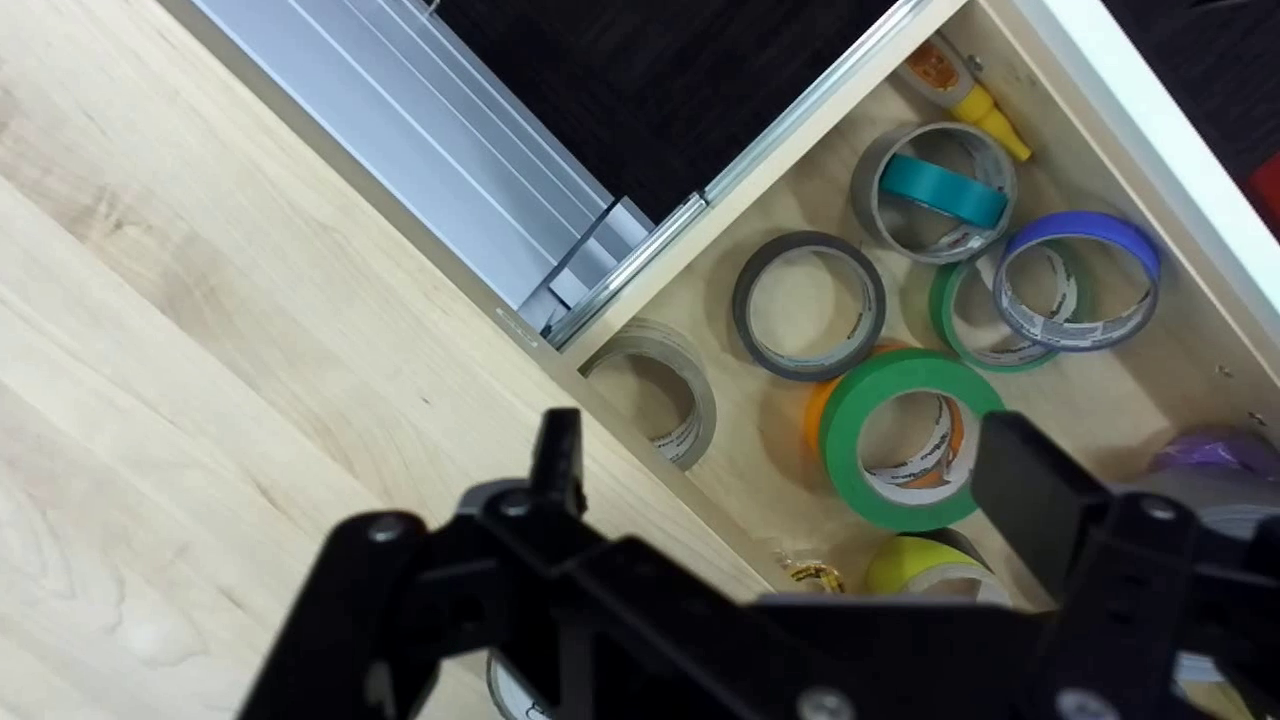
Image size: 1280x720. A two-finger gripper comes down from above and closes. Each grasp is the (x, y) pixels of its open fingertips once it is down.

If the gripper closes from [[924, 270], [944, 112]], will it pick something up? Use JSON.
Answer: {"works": true}

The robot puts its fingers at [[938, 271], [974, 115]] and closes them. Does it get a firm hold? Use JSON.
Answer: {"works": true}

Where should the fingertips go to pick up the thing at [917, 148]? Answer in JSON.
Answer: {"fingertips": [[916, 269], [958, 112]]}

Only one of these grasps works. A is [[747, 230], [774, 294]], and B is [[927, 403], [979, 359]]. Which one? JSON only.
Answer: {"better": "B", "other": "blocked"}

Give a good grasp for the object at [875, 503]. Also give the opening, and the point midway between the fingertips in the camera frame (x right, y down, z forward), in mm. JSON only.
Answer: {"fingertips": [[827, 334], [878, 412]], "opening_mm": 65, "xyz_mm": [136, 8, 480]}

